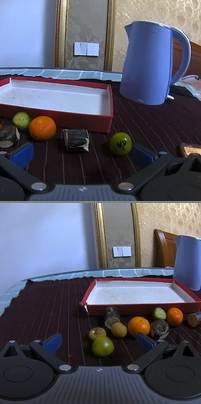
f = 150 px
range offset the blue electric kettle at (149,63) behind the spot at pixel (38,109) ... 14.0 cm
lens-to-spot at pixel (73,166) distance ... 17.5 cm
farther object (the spot at pixel (129,108) | the shallow red box at (55,118)) ... the spot at pixel (129,108)
